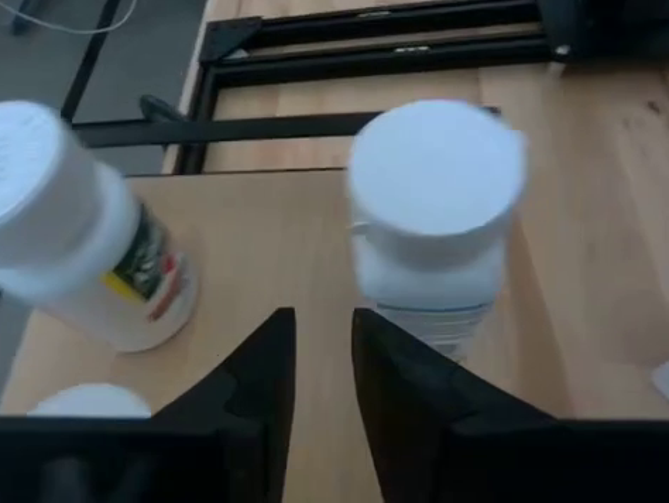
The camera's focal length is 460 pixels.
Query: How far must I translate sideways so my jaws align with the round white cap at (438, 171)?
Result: Right 2.2 cm.
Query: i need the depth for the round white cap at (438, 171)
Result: 10.0 cm.
